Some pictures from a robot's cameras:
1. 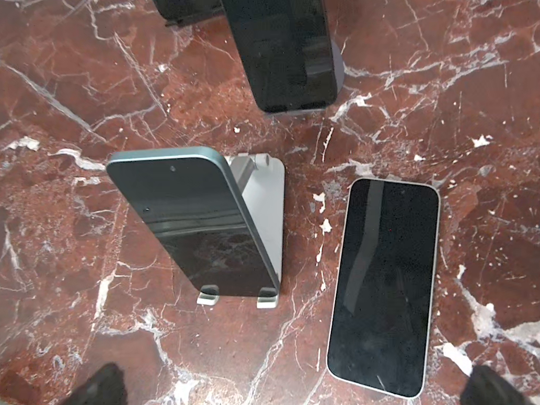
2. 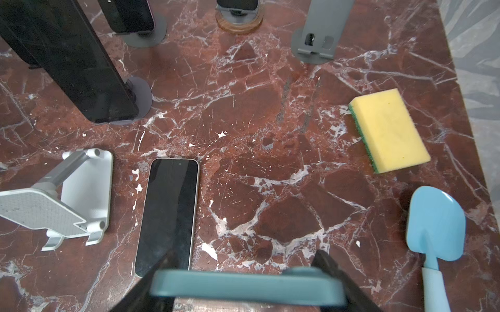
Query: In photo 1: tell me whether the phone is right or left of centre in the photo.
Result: right
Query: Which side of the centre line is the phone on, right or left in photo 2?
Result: left
